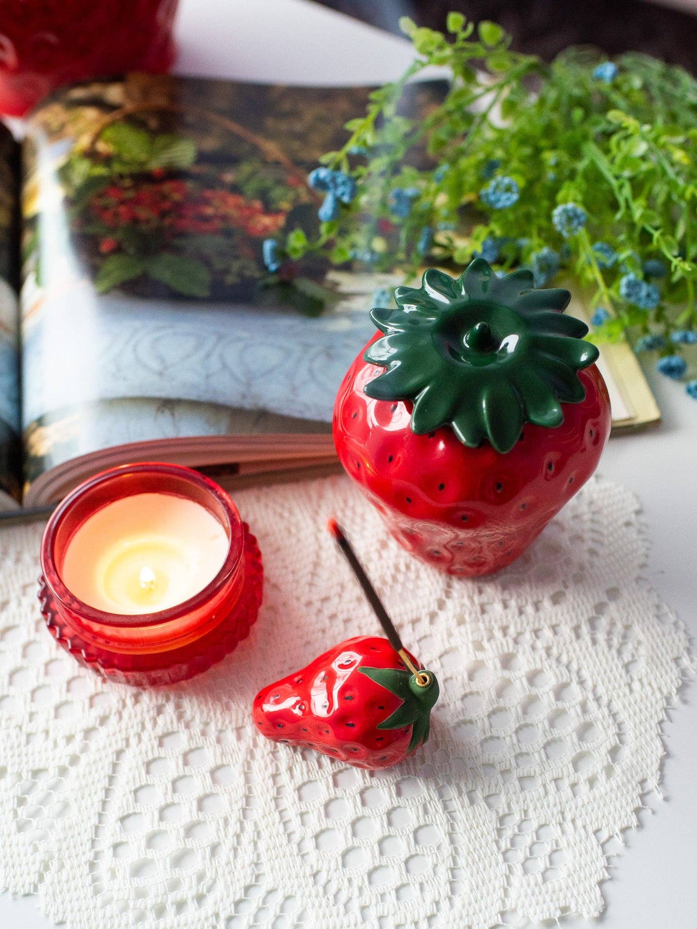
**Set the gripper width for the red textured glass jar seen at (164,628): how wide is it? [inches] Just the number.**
3.4

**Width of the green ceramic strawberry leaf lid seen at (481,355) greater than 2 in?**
Yes

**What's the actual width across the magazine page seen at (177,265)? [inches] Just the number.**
6.9

